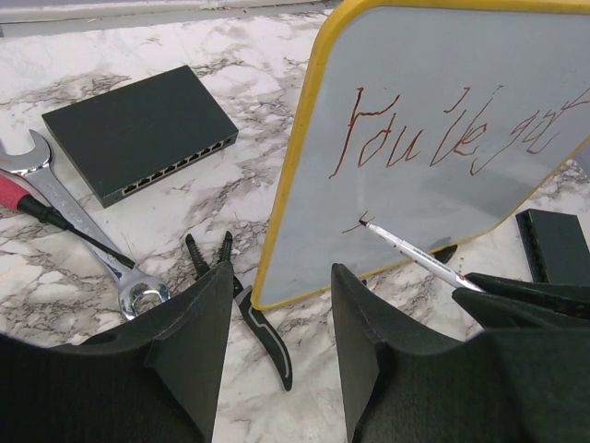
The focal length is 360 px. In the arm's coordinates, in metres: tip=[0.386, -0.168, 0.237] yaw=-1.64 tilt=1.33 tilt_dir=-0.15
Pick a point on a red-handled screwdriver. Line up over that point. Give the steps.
Red-handled screwdriver: at (15, 197)
Where the gripper would land: (215, 341)
Error right in the picture ≈ -0.183 m
Error up in the picture ≈ 0.106 m
Picture right, in the arm's axes = (cos(yaw), sin(yaw)) = (cos(-1.64), sin(-1.64)) = (-0.069, -0.998)
Picture up, in the arm's axes = (-sin(yaw), cos(yaw)) = (0.998, -0.069)
Move = error right × picture right + error up × picture up = -0.183 × (-0.069, -0.998) + 0.106 × (0.998, -0.069) = (0.118, 0.175) m
Target = tip + move = (0.386, -0.168) + (0.118, 0.175) = (0.504, 0.007) m
Length of the move = √(0.118² + 0.175²) = 0.211 m
Lined up to begin with (within 0.02 m)? 0.211 ≥ 0.02, so no
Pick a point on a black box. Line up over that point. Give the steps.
Black box: at (134, 134)
Where the gripper would land: (215, 341)
Error right in the picture ≈ -0.102 m
Error up in the picture ≈ 0.189 m
Picture right, in the arm's axes = (cos(yaw), sin(yaw)) = (cos(-1.64), sin(-1.64)) = (-0.069, -0.998)
Picture up, in the arm's axes = (-sin(yaw), cos(yaw)) = (0.998, -0.069)
Move = error right × picture right + error up × picture up = -0.102 × (-0.069, -0.998) + 0.189 × (0.998, -0.069) = (0.196, 0.089) m
Target = tip + move = (0.386, -0.168) + (0.196, 0.089) = (0.582, -0.079) m
Length of the move = √(0.196² + 0.089²) = 0.215 m
Lined up to begin with (within 0.02 m)? 0.215 ≥ 0.02, so no
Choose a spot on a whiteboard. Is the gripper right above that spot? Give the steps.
Whiteboard: at (437, 114)
Where the gripper would land: (215, 341)
Error right in the picture ≈ 0.093 m
Error up in the picture ≈ 0.106 m
Picture right, in the arm's axes = (cos(yaw), sin(yaw)) = (cos(-1.64), sin(-1.64)) = (-0.069, -0.998)
Picture up, in the arm's axes = (-sin(yaw), cos(yaw)) = (0.998, -0.069)
Move = error right × picture right + error up × picture up = 0.093 × (-0.069, -0.998) + 0.106 × (0.998, -0.069) = (0.099, -0.100) m
Target = tip + move = (0.386, -0.168) + (0.099, -0.100) = (0.485, -0.268) m
Length of the move = √(0.099² + (-0.100)²) = 0.141 m
Lined up (within 0.02 m)? 0.141 ≥ 0.02, so no
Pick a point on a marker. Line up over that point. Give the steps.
Marker: at (457, 281)
Where the gripper would land: (215, 341)
Error right in the picture ≈ 0.152 m
Error up in the picture ≈ 0.029 m
Picture right, in the arm's axes = (cos(yaw), sin(yaw)) = (cos(-1.64), sin(-1.64)) = (-0.069, -0.998)
Picture up, in the arm's axes = (-sin(yaw), cos(yaw)) = (0.998, -0.069)
Move = error right × picture right + error up × picture up = 0.152 × (-0.069, -0.998) + 0.029 × (0.998, -0.069) = (0.018, -0.154) m
Target = tip + move = (0.386, -0.168) + (0.018, -0.154) = (0.404, -0.322) m
Length of the move = √(0.018² + (-0.154)²) = 0.155 m
Lined up to begin with (within 0.02 m)? 0.155 ≥ 0.02, so no
